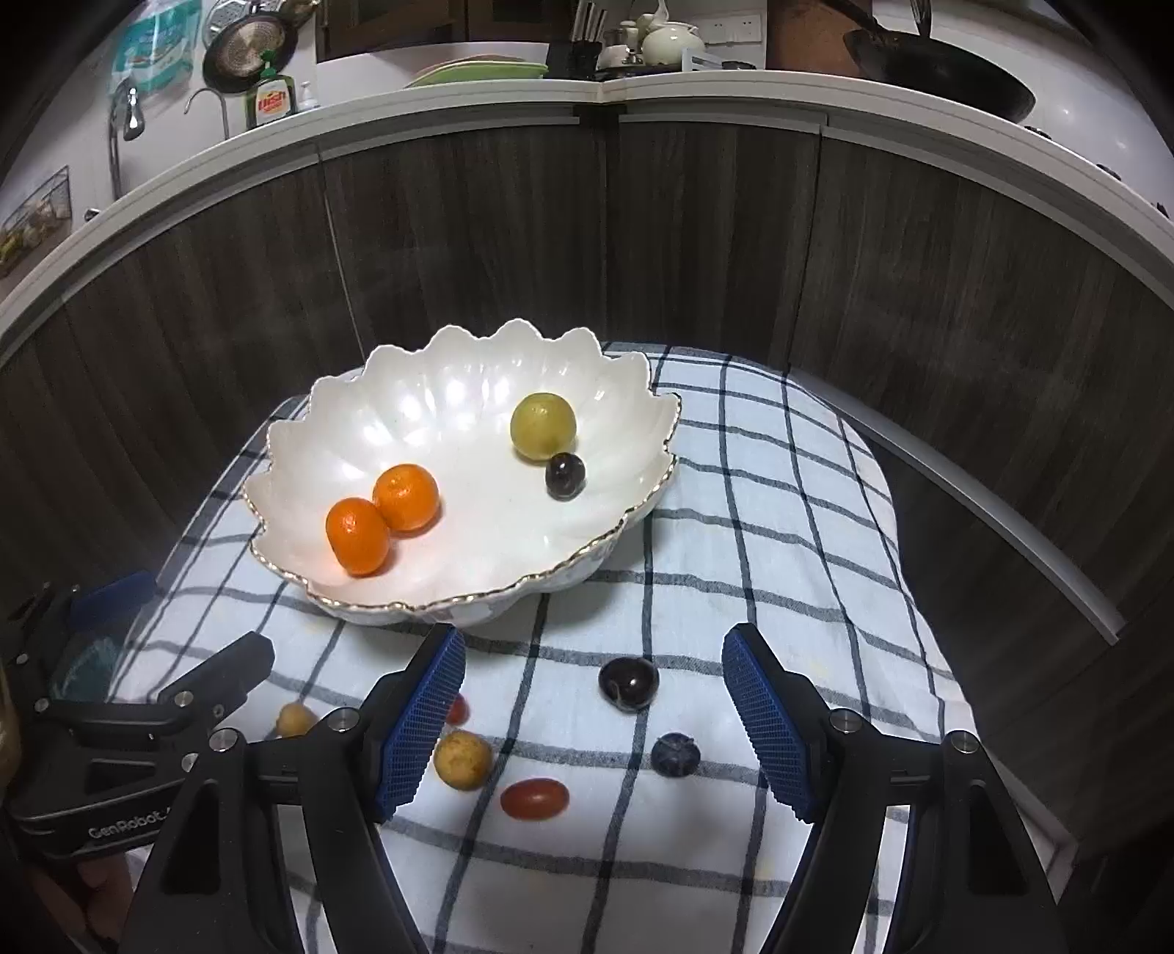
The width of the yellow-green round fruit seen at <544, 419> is 4.6 cm.
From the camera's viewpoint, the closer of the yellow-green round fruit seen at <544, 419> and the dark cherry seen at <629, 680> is the dark cherry.
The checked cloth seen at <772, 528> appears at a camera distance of 27.6 cm.
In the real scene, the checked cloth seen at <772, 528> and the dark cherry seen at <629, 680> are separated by 14.5 cm, point to point.
